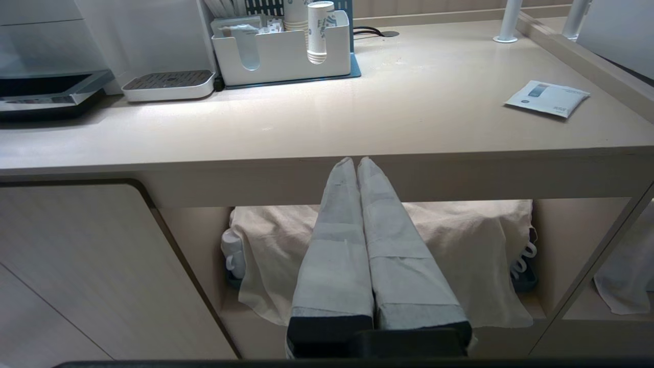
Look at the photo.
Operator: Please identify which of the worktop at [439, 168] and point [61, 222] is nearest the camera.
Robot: The worktop at [439, 168] and point [61, 222] differ in depth, and the closer of them is the worktop at [439, 168].
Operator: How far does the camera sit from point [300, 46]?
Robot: The distance from the camera to point [300, 46] is 67.3 centimetres.
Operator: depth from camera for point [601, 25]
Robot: Point [601, 25] has a depth from the camera of 66.6 centimetres.
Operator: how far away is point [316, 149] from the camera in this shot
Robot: The distance from the camera to point [316, 149] comes out to 50.6 centimetres.
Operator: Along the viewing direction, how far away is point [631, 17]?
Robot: In camera coordinates, point [631, 17] has a depth of 60.3 centimetres.
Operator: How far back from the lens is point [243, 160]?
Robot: From where the picture was taken, point [243, 160] is about 50.1 centimetres away.
